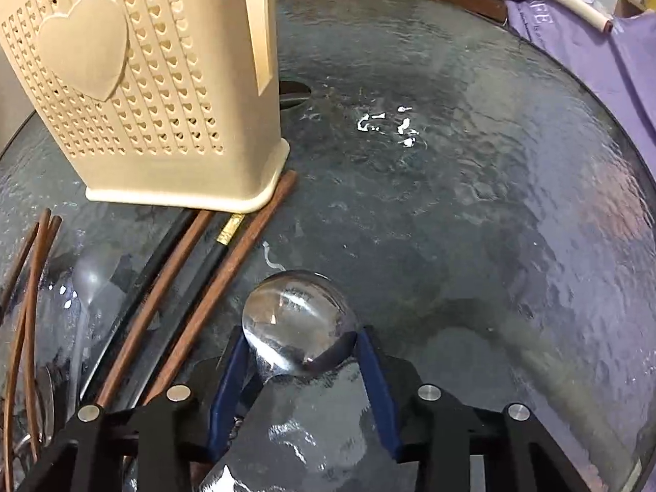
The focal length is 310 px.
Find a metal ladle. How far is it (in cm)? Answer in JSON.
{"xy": [297, 326], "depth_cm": 11.8}
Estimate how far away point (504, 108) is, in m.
0.202
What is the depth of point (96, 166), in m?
0.152
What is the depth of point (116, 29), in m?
0.079
